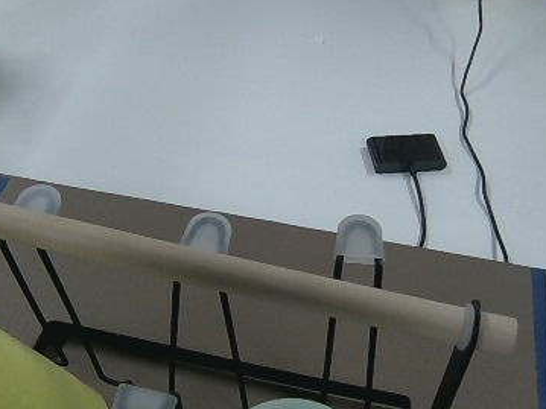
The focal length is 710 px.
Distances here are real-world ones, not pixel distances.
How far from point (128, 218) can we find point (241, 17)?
0.48 meters

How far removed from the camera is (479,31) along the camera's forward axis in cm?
92.0

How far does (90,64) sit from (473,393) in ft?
1.96

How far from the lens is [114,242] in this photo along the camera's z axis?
264mm

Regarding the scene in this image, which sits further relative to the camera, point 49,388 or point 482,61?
point 482,61

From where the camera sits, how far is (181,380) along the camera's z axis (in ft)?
1.39

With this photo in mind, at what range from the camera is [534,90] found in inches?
32.90

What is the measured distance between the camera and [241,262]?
0.26 meters

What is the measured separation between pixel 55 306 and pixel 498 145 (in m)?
0.51

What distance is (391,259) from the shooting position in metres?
0.50

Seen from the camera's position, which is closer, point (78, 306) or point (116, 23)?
point (78, 306)

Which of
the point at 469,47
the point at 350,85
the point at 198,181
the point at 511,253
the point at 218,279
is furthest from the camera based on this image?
the point at 469,47

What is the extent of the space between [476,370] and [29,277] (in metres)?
0.30

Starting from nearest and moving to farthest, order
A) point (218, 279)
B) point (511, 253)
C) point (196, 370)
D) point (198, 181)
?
point (218, 279) < point (196, 370) < point (511, 253) < point (198, 181)

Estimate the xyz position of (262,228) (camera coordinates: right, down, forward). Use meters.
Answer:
(-0.008, 0.018, 0.515)

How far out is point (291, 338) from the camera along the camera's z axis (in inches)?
17.60

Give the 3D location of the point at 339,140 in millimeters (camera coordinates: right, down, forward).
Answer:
(71, -67, 756)

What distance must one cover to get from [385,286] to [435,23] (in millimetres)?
551

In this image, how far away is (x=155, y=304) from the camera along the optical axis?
1.516 ft

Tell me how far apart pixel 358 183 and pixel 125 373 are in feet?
1.17

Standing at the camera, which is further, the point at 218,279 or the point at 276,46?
the point at 276,46

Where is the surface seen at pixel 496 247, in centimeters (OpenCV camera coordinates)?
(20.8, 4.0, 65.5)

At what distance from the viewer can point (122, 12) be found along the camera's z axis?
0.92 m
